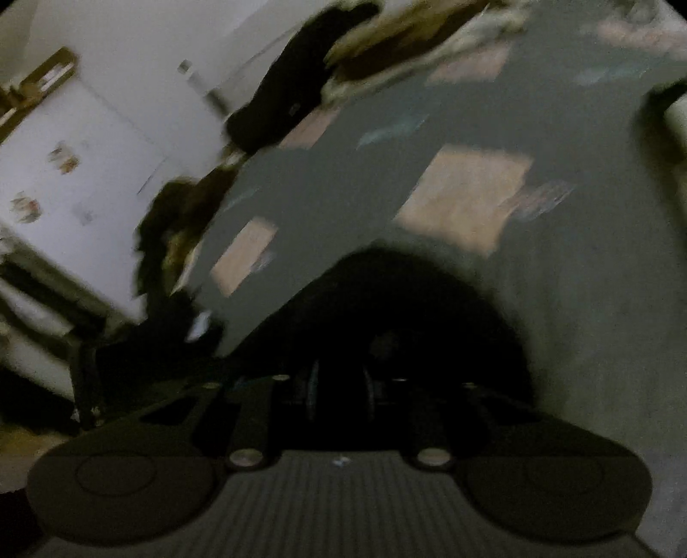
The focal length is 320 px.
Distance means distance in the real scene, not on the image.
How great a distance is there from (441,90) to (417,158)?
27.6 cm

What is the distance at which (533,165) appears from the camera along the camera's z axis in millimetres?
383

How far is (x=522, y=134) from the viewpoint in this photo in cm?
42.3

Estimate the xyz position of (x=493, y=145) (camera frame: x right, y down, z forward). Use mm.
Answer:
(257, -241, 453)

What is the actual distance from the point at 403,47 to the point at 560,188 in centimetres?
71.7

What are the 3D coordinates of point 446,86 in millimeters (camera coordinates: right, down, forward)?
(265, -501, 643)

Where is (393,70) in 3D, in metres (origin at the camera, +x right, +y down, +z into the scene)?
(0.164, -0.665, 0.797)

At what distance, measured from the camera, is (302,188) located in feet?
2.478

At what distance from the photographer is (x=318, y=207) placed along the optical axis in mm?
663

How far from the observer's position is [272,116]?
1.042m

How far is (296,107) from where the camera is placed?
998 millimetres

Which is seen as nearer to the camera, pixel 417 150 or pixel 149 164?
pixel 417 150

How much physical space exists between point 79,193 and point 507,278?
232.3 cm

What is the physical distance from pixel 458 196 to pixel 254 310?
1.347ft

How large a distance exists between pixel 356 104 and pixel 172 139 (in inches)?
66.81

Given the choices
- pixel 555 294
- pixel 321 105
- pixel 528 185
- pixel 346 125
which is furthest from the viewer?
pixel 321 105

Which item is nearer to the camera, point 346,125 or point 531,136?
point 531,136

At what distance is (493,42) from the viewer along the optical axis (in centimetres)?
62.6

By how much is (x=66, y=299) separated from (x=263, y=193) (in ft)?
5.239

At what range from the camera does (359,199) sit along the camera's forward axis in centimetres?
58.7

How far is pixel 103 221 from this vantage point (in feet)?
5.455

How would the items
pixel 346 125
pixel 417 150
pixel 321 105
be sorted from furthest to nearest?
1. pixel 321 105
2. pixel 346 125
3. pixel 417 150

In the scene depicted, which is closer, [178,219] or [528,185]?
[528,185]
